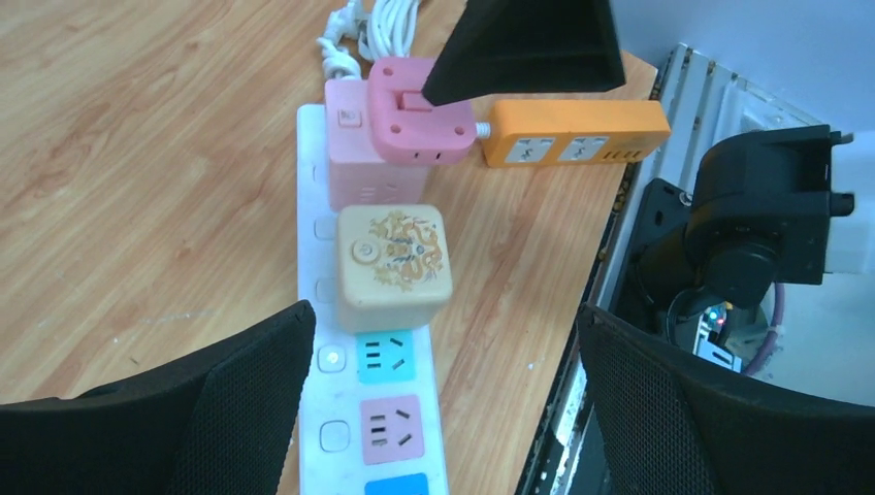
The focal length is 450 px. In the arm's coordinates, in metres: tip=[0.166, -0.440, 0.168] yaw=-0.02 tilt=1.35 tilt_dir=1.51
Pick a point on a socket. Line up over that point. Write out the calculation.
Socket: at (393, 443)
Where the gripper would land: (399, 379)
Gap right in the picture ≈ 0.000 m
Gap up in the picture ≈ -0.035 m
Picture right, in the arm's axes = (cos(yaw), sin(yaw)) = (cos(-0.02), sin(-0.02)) = (1.000, -0.020)
Picture up, in the arm's axes = (-sin(yaw), cos(yaw)) = (0.020, 1.000)
Move = gap right · picture right + gap up · picture up = 0.000 · (1.000, -0.020) + (-0.035) · (0.020, 1.000) = (-0.001, -0.035) m
Goal = tip + move = (0.166, -0.440) + (-0.001, -0.035) = (0.165, -0.475) m
Length of the move = √((-0.001)² + (-0.035)²) = 0.035 m
Already lined up (within 0.02 m)? 0.035 ≥ 0.02, so no
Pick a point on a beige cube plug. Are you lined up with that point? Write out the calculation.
Beige cube plug: at (393, 258)
Where the gripper would land: (399, 379)
Gap right in the picture ≈ -0.013 m
Gap up in the picture ≈ 0.047 m
Picture right, in the arm's axes = (cos(yaw), sin(yaw)) = (cos(-0.02), sin(-0.02)) = (1.000, -0.020)
Picture up, in the arm's axes = (-sin(yaw), cos(yaw)) = (0.020, 1.000)
Move = gap right · picture right + gap up · picture up = -0.013 · (1.000, -0.020) + 0.047 · (0.020, 1.000) = (-0.012, 0.047) m
Goal = tip + move = (0.166, -0.440) + (-0.012, 0.047) = (0.154, -0.393) m
Length of the move = √((-0.012)² + 0.047²) = 0.049 m
Lined up (within 0.02 m)? 0.049 ≥ 0.02, so no
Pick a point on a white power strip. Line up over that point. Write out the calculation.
White power strip: at (368, 413)
Where the gripper would land: (399, 379)
Gap right in the picture ≈ -0.016 m
Gap up in the picture ≈ -0.020 m
Picture right, in the arm's axes = (cos(yaw), sin(yaw)) = (cos(-0.02), sin(-0.02)) = (1.000, -0.020)
Picture up, in the arm's axes = (-sin(yaw), cos(yaw)) = (0.020, 1.000)
Move = gap right · picture right + gap up · picture up = -0.016 · (1.000, -0.020) + (-0.020) · (0.020, 1.000) = (-0.016, -0.020) m
Goal = tip + move = (0.166, -0.440) + (-0.016, -0.020) = (0.150, -0.460) m
Length of the move = √((-0.016)² + (-0.020)²) = 0.026 m
Already lined up (within 0.02 m)? 0.026 ≥ 0.02, so no
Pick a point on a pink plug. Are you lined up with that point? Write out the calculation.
Pink plug: at (423, 133)
Where the gripper would land: (399, 379)
Gap right in the picture ≈ -0.004 m
Gap up in the picture ≈ 0.114 m
Picture right, in the arm's axes = (cos(yaw), sin(yaw)) = (cos(-0.02), sin(-0.02)) = (1.000, -0.020)
Picture up, in the arm's axes = (-sin(yaw), cos(yaw)) = (0.020, 1.000)
Move = gap right · picture right + gap up · picture up = -0.004 · (1.000, -0.020) + 0.114 · (0.020, 1.000) = (-0.002, 0.114) m
Goal = tip + move = (0.166, -0.440) + (-0.002, 0.114) = (0.164, -0.326) m
Length of the move = √((-0.002)² + 0.114²) = 0.114 m
Lined up (within 0.02 m)? 0.114 ≥ 0.02, so no
